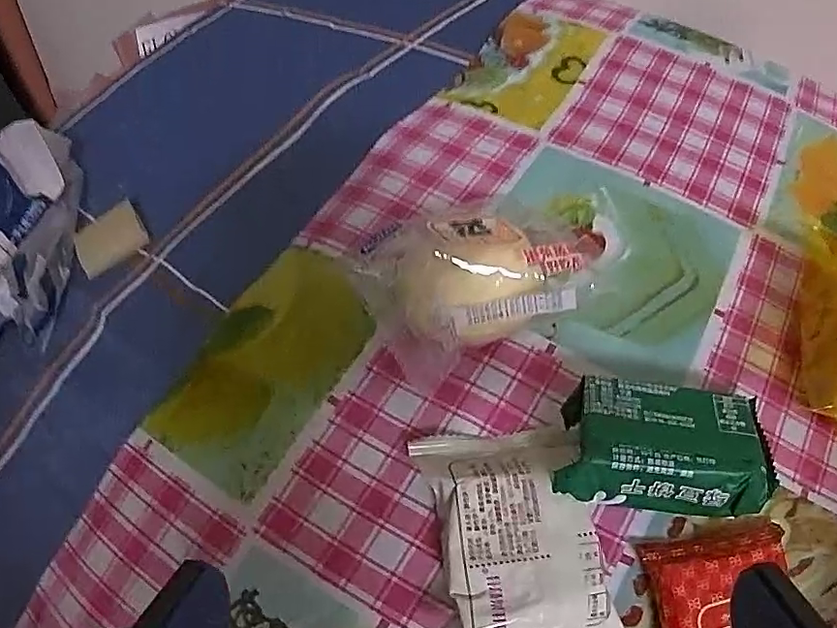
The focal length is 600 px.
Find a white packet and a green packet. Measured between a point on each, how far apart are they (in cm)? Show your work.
White packet: pixel (518, 546), depth ≈ 19.2 cm
Green packet: pixel (674, 450), depth ≈ 19.1 cm
Gap across the image ≈ 6.1 cm
Depth gap = 19.2 - 19.1 = 0.1 cm
Distance = √(gap across the image² + depth gap²) = √(6.1² + 0.1²) = 6.1 cm
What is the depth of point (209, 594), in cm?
9.6
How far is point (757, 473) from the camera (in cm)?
18.8
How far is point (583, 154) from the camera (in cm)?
30.0
